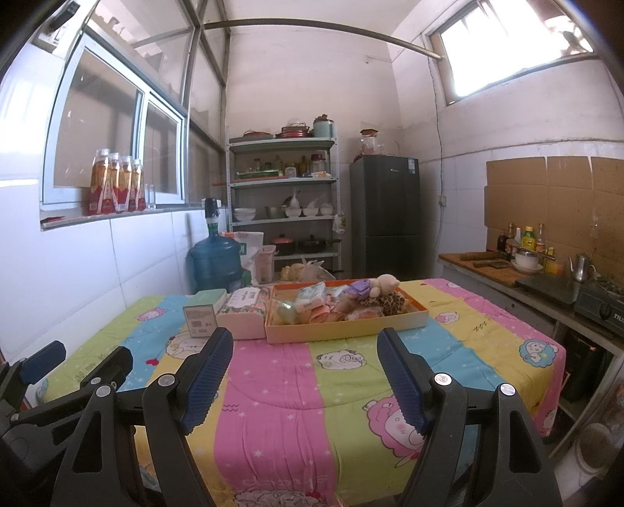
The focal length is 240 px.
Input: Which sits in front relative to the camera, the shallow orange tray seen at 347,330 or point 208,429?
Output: point 208,429
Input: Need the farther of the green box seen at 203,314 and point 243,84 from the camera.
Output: point 243,84
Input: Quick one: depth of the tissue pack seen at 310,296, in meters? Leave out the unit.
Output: 0.444
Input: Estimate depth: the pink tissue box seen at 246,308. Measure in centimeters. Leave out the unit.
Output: 40.4
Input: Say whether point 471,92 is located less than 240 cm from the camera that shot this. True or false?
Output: True
